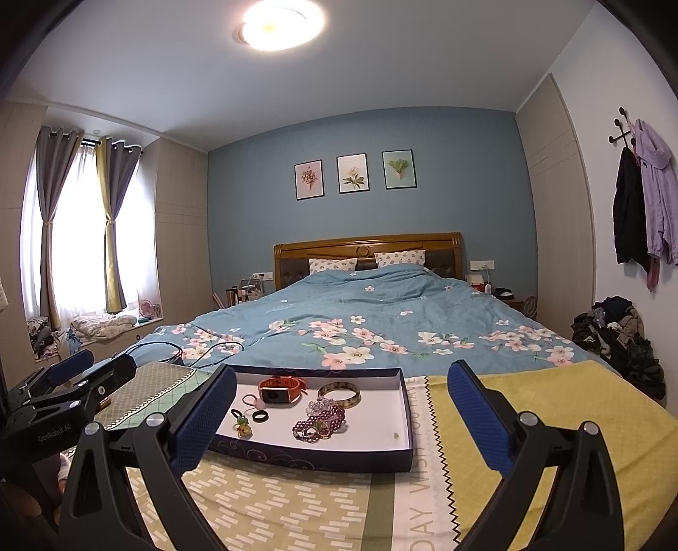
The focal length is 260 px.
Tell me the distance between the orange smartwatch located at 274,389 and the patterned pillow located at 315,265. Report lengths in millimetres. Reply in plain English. The patterned pillow located at 315,265 lies at a distance from the orange smartwatch located at 274,389 of about 2061 millimetres.
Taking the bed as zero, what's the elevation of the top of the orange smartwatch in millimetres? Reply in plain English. Measured up from the bed, the highest point of the orange smartwatch is at 26 millimetres.
